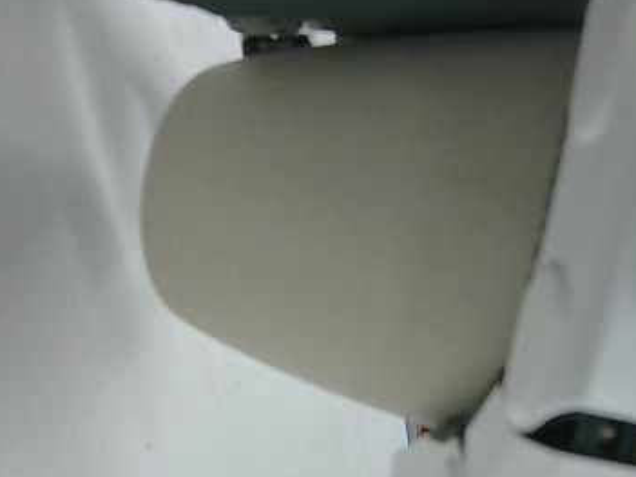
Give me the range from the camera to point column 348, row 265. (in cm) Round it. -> The depth is 11 cm.
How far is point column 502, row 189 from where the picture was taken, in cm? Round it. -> I'd say 10 cm.
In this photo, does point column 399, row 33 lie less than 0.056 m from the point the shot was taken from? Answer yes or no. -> no
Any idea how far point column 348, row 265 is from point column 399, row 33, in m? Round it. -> approx 0.03 m
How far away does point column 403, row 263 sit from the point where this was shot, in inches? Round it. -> Close to 4 in.
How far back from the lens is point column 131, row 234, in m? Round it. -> Roughly 0.25 m.
